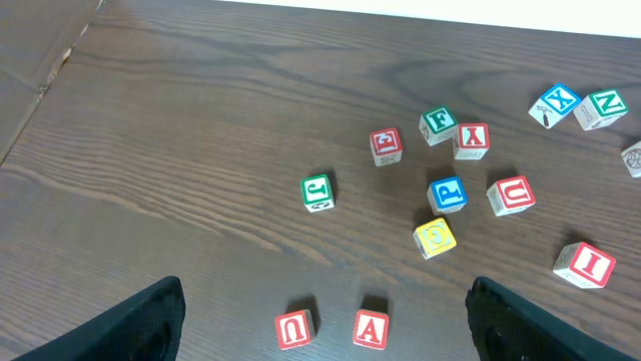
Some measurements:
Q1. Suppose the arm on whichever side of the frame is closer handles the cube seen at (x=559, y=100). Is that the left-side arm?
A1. no

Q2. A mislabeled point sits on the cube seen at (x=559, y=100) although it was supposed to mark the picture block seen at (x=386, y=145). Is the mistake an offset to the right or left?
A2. right

